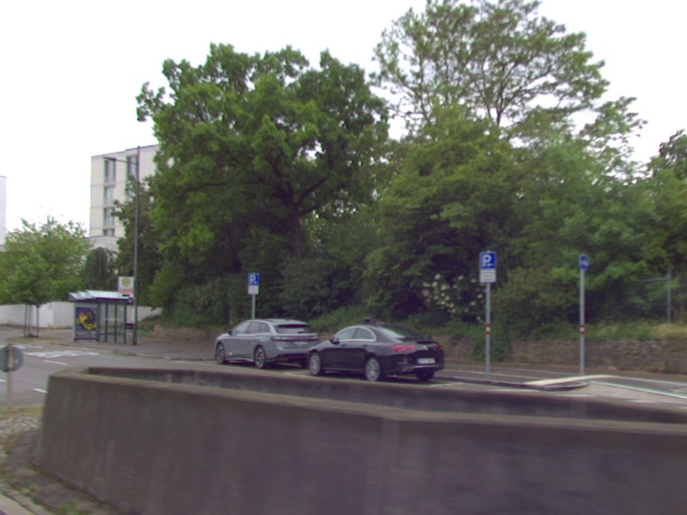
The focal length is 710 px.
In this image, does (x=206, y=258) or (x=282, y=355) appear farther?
(x=206, y=258)

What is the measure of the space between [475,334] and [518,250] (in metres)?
3.23

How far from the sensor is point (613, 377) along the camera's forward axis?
18.0m

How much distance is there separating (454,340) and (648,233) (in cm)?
746

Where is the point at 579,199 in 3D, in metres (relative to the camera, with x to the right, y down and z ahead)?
(7.27, -1.75, 21.42)

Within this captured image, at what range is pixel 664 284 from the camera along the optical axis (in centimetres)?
2013

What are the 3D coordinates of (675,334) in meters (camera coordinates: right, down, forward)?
(8.54, 1.90, 17.47)

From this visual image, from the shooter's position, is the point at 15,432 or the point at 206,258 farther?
the point at 206,258

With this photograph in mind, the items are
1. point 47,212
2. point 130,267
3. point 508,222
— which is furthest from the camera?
point 47,212

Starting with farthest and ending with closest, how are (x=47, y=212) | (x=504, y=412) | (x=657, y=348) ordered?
(x=47, y=212) → (x=657, y=348) → (x=504, y=412)

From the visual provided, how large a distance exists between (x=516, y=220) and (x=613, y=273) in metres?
6.34

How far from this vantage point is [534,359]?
834 inches

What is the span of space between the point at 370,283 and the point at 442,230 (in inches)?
187

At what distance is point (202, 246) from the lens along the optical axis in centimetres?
3599

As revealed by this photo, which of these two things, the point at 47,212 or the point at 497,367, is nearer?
the point at 497,367

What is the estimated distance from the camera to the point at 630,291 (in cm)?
2040

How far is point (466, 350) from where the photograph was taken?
23930 mm

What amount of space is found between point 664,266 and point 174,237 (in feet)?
99.9

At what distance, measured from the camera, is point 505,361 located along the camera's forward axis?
2230cm

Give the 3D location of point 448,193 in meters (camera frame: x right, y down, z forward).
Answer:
(3.74, -2.17, 24.97)

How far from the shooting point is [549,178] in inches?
894

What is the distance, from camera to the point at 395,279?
2966 centimetres

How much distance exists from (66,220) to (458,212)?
5620cm
